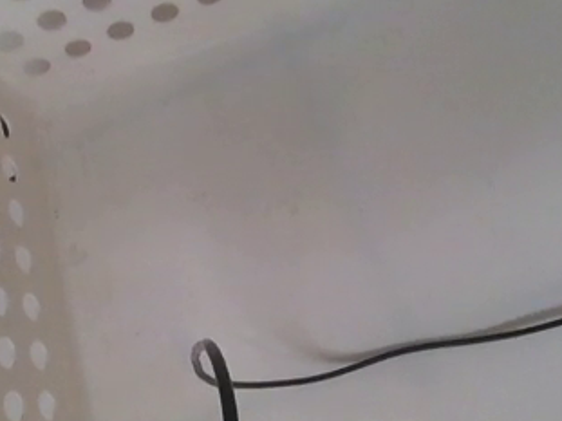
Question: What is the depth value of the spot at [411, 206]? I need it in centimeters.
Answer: 20.7cm

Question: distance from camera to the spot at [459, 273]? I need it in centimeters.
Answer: 19.9cm

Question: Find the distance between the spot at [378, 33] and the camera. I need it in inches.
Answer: 8.7in

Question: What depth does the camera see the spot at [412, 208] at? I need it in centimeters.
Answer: 20.6cm

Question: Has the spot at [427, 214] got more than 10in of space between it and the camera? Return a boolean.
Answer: False

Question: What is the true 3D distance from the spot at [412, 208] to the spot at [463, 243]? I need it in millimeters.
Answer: 17mm

